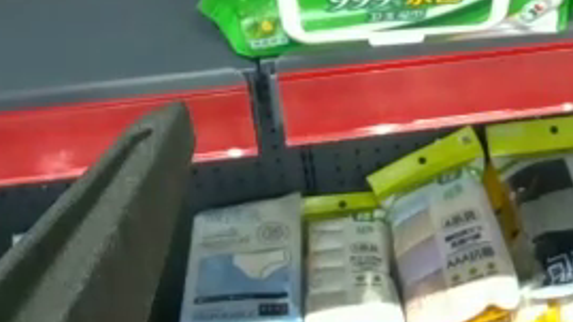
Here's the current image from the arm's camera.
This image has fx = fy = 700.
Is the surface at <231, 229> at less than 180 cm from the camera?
Yep.
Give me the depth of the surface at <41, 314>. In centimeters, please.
9.0 cm.
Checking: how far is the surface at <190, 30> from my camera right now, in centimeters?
42.0 cm.
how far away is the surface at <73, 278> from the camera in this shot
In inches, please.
3.7 in.
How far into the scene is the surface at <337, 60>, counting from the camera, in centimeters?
37.7 cm.
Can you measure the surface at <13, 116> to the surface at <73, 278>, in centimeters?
32.3 cm.
